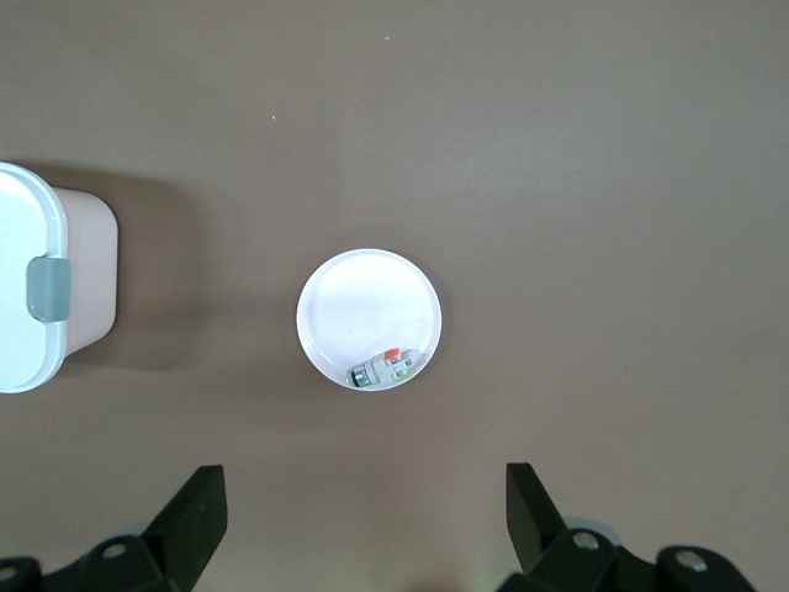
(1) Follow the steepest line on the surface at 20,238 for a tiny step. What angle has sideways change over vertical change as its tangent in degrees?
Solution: 89
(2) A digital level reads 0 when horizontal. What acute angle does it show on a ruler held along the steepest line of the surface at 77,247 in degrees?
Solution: 73
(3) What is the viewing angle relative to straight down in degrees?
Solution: 9
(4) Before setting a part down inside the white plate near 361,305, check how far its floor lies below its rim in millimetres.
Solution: 12
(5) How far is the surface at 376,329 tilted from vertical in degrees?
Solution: 88
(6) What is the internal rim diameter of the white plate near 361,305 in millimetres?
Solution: 165
